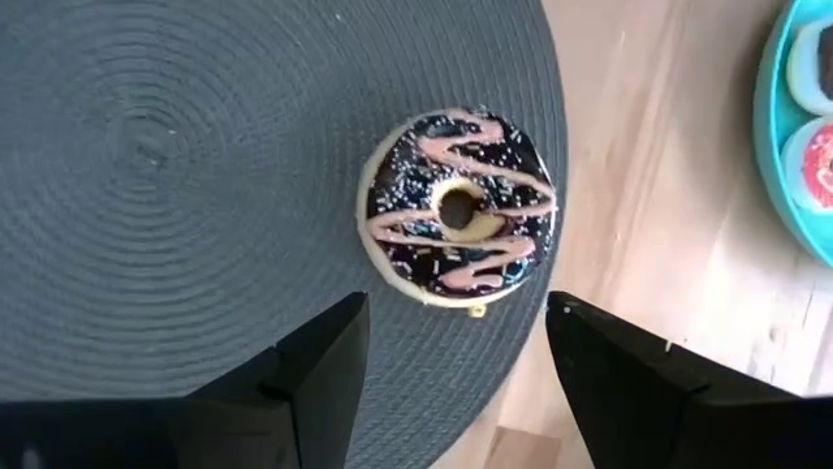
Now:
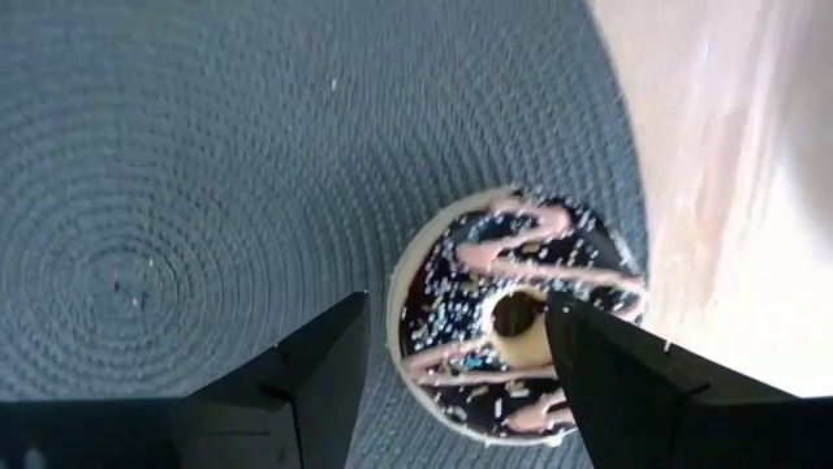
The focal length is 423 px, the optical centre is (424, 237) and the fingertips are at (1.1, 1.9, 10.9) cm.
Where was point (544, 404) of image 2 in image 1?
[472, 268]
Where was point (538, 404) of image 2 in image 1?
[467, 267]
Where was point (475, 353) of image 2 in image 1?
[423, 221]
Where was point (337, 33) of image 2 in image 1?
out of view
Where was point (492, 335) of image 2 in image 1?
[438, 210]
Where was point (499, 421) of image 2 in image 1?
[436, 276]
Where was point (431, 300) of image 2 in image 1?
[395, 175]
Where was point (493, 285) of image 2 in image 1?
[443, 171]
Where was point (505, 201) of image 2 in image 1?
[458, 111]
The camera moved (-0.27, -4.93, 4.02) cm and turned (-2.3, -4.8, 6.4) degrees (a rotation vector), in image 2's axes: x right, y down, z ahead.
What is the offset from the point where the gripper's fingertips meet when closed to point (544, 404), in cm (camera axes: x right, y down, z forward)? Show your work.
Same point in image 1: (472, 268)
Lens distortion: small
Corrected for the turn = (472, 268) rotated by (2.3, 4.8, -6.4) degrees = (510, 244)
Parallax in y = 244 - 404 = -160 px
Pixels from centre = 244 - 237 = 7 px
Depth = (focal length · move down - pixels from centre · move ahead) / parallax = (423 · (-4.93) - 7 · 4.02) / (-160) = (-2085.39 - 28.14) / (-160) = -2113.53 / (-160) = 13.2 cm
Right of the camera = (x - centre x) · depth / focal length = (544 - 424) · 13.2 / 423 = 3.7 cm
Down from the camera = (y - centre y) · depth / focal length = (404 - 237) · 13.2 / 423 = 5.2 cm
Offset = (right, down, depth) - fingertips = (3.7, 5.2, 13.2) - (1.1, 1.9, 10.9) = (2.6, 3.3, 2.3) cm
Is that point where the fingertips would close? no
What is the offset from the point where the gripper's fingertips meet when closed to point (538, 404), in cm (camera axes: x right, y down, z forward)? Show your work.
Same point in image 1: (467, 267)
Lens distortion: small
Corrected for the turn = (467, 267) rotated by (2.3, 4.8, -6.4) degrees = (505, 243)
Parallax in y = 243 - 404 = -161 px
Pixels from centre = 243 - 237 = 6 px
Depth = (focal length · move down - pixels from centre · move ahead) / parallax = (423 · (-4.93) - 6 · 4.02) / (-161) = (-2085.39 - 24.12) / (-161) = -2109.51 / (-161) = 13.1 cm
Right of the camera = (x - centre x) · depth / focal length = (538 - 424) · 13.1 / 423 = 3.5 cm
Down from the camera = (y - centre y) · depth / focal length = (404 - 237) · 13.1 / 423 = 5.2 cm
Offset = (right, down, depth) - fingertips = (3.5, 5.2, 13.1) - (1.1, 1.9, 10.9) = (2.4, 3.3, 2.2) cm
Is that point where the fingertips would close? no
